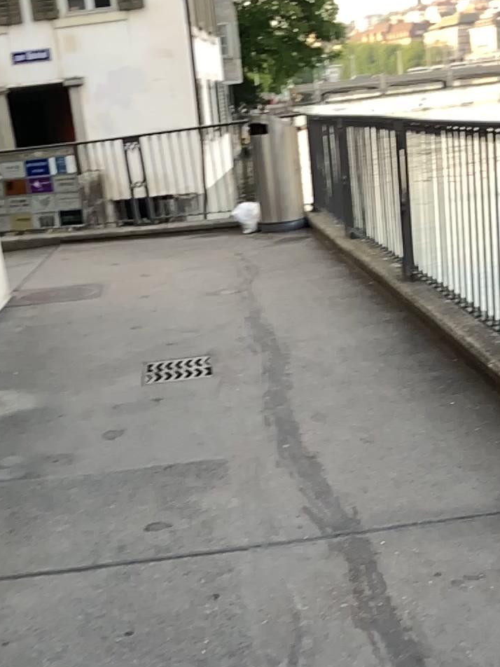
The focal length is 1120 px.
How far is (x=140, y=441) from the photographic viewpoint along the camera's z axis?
4.74 metres

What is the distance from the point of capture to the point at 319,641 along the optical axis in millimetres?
2851

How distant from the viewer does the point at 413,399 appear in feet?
16.0

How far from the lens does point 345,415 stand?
187 inches

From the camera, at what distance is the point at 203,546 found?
3.56 metres
